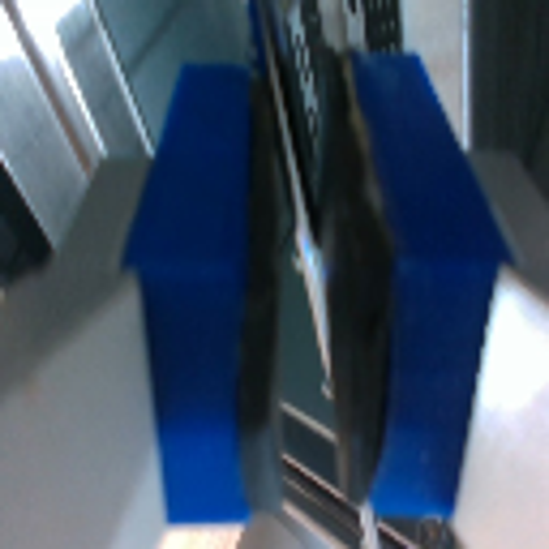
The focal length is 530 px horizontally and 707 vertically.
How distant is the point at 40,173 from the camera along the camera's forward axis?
0.426 ft

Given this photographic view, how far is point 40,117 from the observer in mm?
128

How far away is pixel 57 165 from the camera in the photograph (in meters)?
0.132

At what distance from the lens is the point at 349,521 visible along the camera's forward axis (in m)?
0.162

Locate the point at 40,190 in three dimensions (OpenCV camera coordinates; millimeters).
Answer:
(-57, -15, 130)

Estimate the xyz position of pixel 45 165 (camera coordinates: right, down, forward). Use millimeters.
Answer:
(-56, -20, 130)

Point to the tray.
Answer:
[310, 259]

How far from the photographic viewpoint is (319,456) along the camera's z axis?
16.8cm

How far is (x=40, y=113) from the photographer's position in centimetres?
12.8

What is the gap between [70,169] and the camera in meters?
0.135

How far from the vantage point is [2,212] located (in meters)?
0.127
